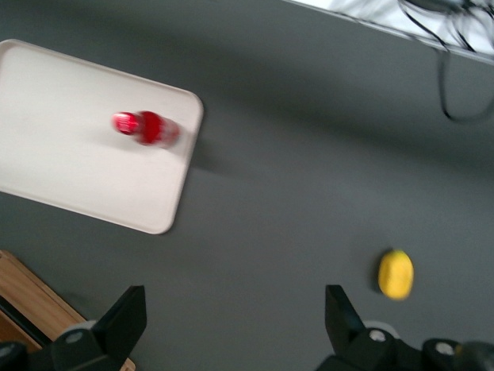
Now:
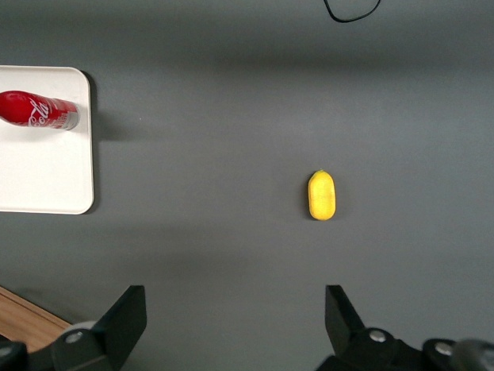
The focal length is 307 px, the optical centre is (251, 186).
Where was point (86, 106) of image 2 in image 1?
[190, 131]
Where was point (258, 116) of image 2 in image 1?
[353, 184]
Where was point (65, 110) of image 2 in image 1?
[175, 133]
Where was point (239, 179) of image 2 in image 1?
[318, 239]
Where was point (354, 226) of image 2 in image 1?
[412, 308]
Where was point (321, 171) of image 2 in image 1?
[401, 251]
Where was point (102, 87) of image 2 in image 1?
[211, 118]
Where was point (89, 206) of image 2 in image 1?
[165, 229]
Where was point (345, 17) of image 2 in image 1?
[455, 115]
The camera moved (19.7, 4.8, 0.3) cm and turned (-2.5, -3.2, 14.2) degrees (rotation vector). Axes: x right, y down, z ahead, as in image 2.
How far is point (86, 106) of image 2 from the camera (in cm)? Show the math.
In image 1: (190, 131)
Lens distortion: small
Corrected for the turn = (190, 131) rotated by (2.5, 3.2, -14.2) degrees = (194, 132)
Disparity in x = 194 - 86 = 108 px
Pixels from centre = 194 - 251 = -57 px
Depth = (focal length × move right - pixels from centre × move ahead) / disparity = (307 × 19.7 - (-57) × 0.3) / 108 = (6047.9 - (-17.1)) / 108 = 6065 / 108 = 56.2 cm
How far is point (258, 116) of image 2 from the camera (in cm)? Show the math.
In image 1: (353, 184)
Lens distortion: small
Corrected for the turn = (353, 184) rotated by (2.5, 3.2, -14.2) degrees = (367, 143)
Disparity in x = 367 - 258 = 109 px
Pixels from centre = 367 - 251 = 116 px
Depth = (focal length × move right - pixels from centre × move ahead) / disparity = (307 × 19.7 - 116 × 0.3) / 109 = (6047.9 - 34.8) / 109 = 6013.1 / 109 = 55.2 cm
